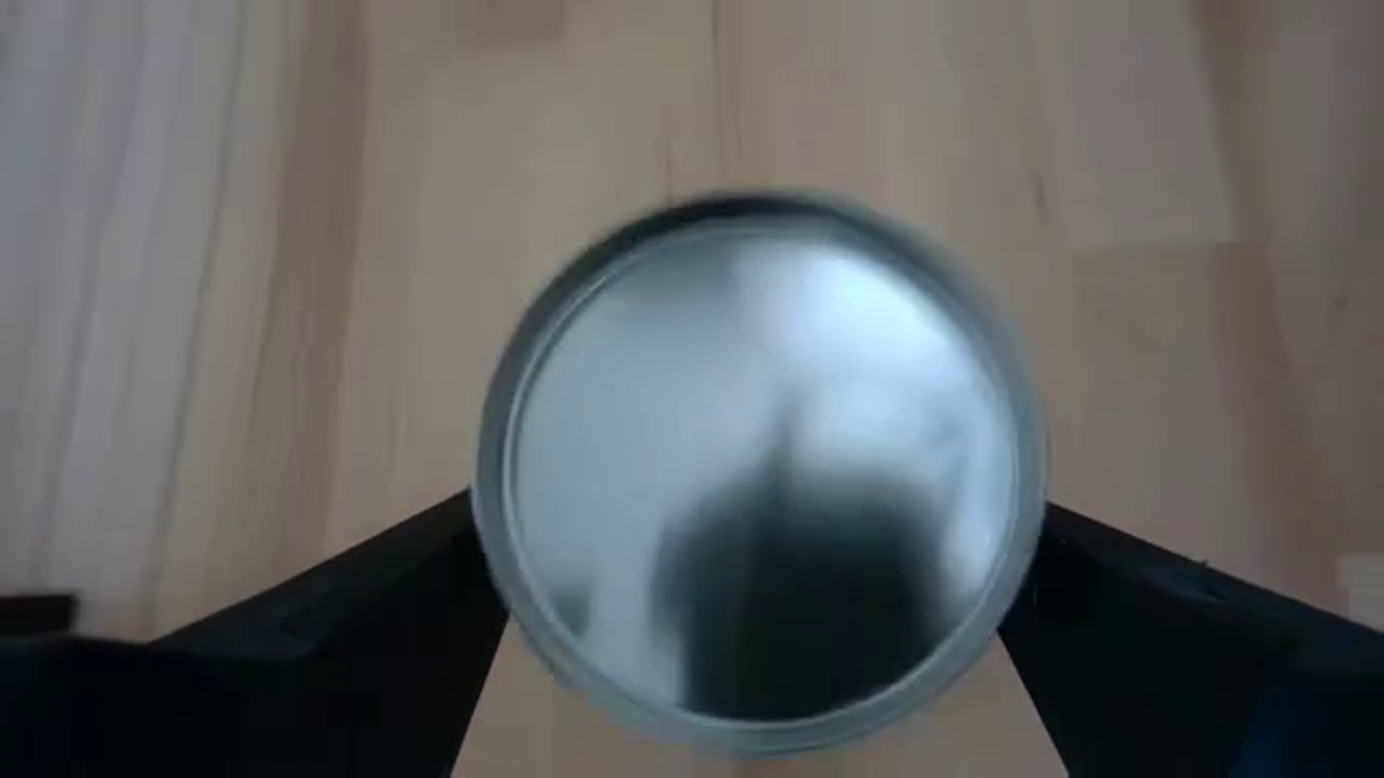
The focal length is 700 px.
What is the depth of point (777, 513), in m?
0.09
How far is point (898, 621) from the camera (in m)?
0.08
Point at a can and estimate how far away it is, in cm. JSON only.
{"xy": [762, 489], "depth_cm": 8.6}
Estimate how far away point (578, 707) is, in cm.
17.3
